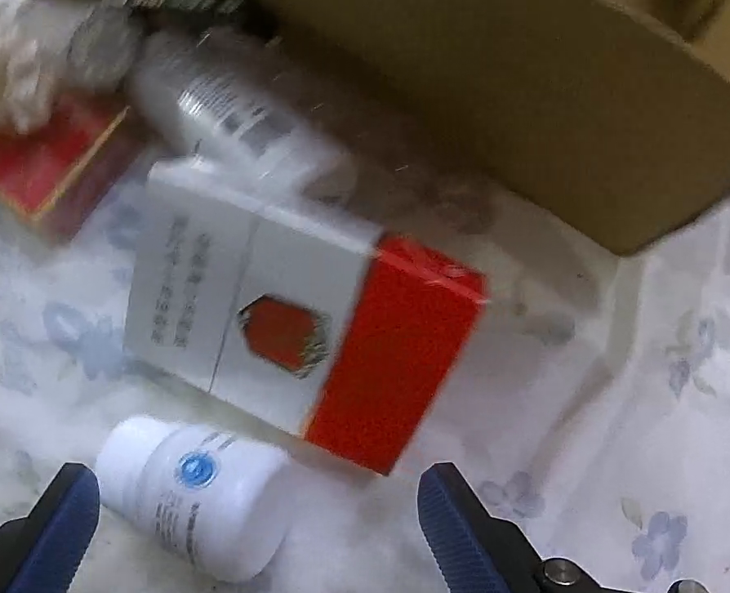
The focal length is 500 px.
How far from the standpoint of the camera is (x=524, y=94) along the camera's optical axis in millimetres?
116

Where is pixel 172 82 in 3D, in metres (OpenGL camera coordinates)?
(-0.060, 0.072, -0.147)

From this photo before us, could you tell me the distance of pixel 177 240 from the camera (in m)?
0.12

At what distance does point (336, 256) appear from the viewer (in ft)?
0.37

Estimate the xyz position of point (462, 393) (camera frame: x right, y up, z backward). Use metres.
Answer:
(0.030, -0.028, -0.148)

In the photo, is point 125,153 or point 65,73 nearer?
point 65,73

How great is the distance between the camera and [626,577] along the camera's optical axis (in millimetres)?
129

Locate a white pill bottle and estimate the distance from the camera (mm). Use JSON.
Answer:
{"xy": [195, 501], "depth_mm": 106}

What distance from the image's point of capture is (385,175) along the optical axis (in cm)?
15.3

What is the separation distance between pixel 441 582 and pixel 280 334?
88 millimetres

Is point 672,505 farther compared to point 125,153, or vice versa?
point 125,153

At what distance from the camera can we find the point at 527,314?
15.5 cm

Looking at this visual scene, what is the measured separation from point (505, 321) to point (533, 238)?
31mm

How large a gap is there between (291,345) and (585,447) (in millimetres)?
96

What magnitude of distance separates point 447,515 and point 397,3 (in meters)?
0.11

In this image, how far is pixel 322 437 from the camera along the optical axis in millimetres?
131

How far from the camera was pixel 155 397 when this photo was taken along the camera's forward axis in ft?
0.49
